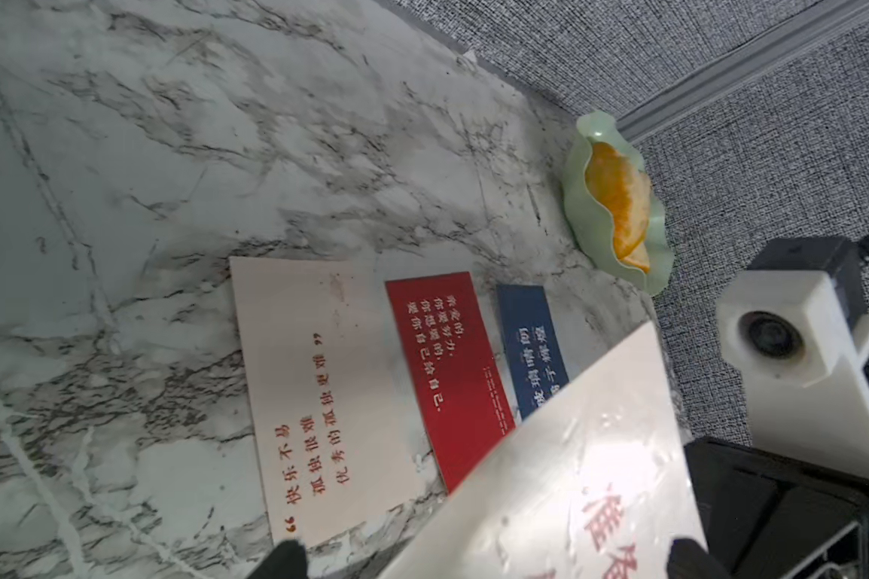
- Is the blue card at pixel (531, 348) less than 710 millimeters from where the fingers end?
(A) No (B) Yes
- B
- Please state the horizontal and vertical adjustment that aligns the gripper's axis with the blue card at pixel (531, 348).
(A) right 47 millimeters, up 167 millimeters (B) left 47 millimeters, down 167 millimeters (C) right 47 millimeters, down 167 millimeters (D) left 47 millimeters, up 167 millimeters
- C
